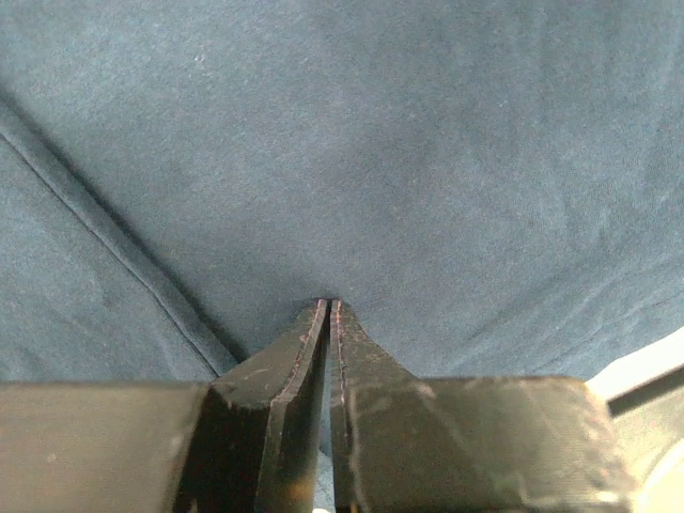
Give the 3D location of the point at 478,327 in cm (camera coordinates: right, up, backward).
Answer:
(5.5, -2.7, -17.1)

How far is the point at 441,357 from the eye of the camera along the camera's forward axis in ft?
0.568

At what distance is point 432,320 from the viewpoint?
16.4 cm

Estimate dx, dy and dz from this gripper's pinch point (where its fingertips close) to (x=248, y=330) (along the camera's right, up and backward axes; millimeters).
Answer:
(-30, -9, -7)

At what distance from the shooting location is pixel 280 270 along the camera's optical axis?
0.478 feet

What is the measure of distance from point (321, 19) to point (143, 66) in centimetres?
5.2

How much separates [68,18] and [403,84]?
0.094 meters

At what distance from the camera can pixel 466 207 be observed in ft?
0.488

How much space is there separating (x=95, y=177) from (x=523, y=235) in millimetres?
146

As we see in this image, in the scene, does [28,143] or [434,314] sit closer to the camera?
[28,143]

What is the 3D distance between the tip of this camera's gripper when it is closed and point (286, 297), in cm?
1.6

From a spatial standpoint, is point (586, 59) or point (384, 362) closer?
point (384, 362)

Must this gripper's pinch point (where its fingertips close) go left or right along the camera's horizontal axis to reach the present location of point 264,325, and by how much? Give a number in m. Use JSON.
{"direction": "left", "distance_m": 0.024}

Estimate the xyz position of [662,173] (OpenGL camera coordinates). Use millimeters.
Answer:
(120, 34, -157)

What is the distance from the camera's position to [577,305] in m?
0.177

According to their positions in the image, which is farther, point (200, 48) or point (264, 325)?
point (264, 325)

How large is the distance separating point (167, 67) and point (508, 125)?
4.30 inches

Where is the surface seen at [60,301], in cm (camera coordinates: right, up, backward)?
(-9.5, -1.3, -13.9)

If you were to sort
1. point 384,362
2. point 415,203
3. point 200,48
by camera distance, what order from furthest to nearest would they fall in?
point 415,203, point 200,48, point 384,362

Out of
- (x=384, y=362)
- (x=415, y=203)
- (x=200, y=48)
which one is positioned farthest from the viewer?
(x=415, y=203)

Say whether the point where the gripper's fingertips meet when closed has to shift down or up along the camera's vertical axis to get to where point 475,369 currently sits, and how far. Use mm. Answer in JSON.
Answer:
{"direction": "down", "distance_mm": 30}

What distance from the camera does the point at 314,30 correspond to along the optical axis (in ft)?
0.396

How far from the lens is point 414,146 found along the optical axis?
0.139 m

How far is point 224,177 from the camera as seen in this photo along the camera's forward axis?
13.1 cm

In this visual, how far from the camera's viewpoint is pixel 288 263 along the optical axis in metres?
0.145

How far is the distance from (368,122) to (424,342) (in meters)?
0.088

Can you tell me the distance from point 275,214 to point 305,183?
0.046ft
